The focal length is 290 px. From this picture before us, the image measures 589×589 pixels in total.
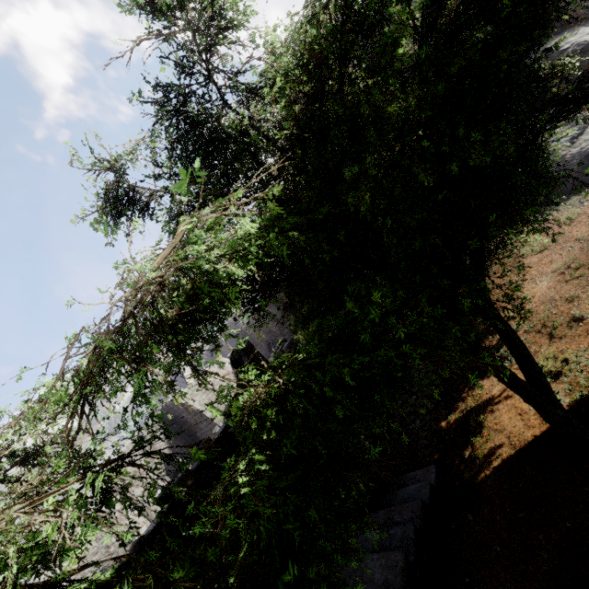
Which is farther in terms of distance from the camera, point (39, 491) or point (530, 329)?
point (530, 329)

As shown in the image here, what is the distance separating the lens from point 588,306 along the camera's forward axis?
8992 millimetres

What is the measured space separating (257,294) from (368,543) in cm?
752

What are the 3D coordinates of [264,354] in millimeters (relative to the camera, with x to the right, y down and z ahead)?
(-3207, 6464, 31578)

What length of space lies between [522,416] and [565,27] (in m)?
20.1

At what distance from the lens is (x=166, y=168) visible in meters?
5.16

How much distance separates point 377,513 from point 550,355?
695 cm

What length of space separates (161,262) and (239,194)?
882 mm

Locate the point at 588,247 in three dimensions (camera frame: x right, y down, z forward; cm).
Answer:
(1069, -172, 1070)

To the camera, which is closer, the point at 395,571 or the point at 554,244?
the point at 395,571

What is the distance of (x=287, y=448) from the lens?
102 inches

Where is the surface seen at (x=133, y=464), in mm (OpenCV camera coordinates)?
(-1176, 1243, 2156)

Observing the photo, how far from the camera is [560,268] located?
11.0m

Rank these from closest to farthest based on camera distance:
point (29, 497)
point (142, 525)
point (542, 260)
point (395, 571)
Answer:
point (29, 497) < point (395, 571) < point (542, 260) < point (142, 525)

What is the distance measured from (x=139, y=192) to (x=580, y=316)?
1233 cm

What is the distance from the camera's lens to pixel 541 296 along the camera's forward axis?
35.2 feet

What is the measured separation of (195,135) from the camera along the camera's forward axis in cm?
434

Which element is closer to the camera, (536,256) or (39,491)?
(39,491)

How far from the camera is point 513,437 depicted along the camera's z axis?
26.3ft

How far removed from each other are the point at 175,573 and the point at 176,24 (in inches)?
244

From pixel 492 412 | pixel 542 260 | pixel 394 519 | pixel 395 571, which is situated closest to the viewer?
pixel 395 571

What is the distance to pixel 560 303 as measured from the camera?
9.92 metres

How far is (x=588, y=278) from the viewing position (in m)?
9.73
